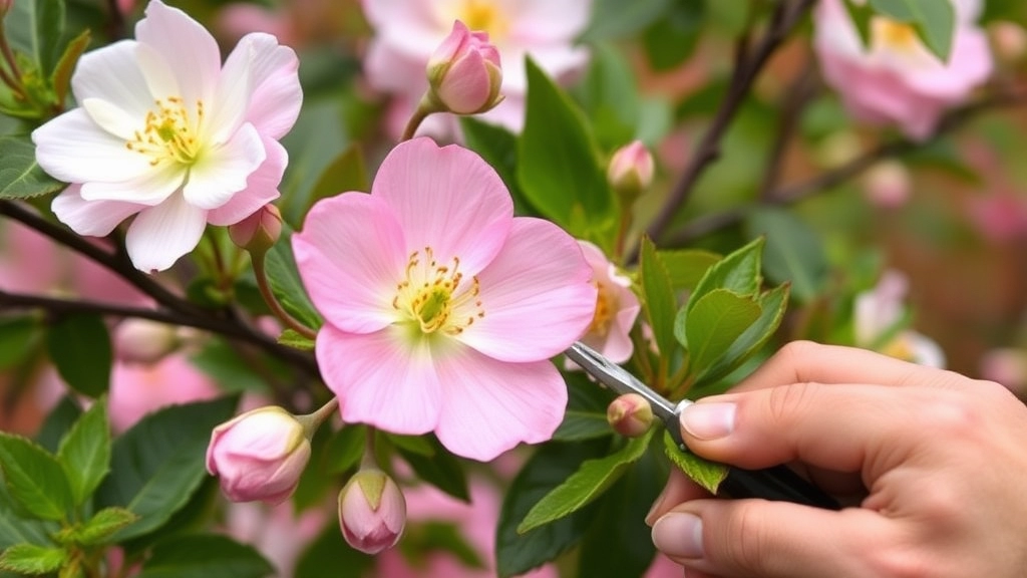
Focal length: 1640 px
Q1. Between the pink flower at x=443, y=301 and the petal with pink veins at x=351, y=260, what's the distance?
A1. Best guess: 3.4 centimetres.

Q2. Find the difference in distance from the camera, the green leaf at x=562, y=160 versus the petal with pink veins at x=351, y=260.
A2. 12.2 centimetres.

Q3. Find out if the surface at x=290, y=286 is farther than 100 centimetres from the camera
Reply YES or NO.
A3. NO

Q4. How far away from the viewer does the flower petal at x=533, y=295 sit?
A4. 48.1 centimetres or so.

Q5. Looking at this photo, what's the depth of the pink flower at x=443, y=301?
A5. That's 48.2 centimetres.

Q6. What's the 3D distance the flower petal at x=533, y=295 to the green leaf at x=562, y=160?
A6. I get 11.5 centimetres.

